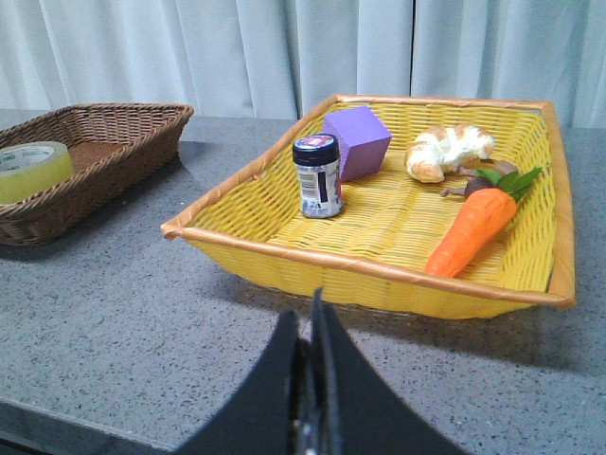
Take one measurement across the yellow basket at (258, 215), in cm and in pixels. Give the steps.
True size ≈ 29.9 cm
Edges: (199, 199), (571, 212)
Apparent size = √((571 - 199)² + (212 - 199)²) = 372 px
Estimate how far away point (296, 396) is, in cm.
8.3
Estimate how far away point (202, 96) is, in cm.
88.1
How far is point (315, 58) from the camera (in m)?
0.78
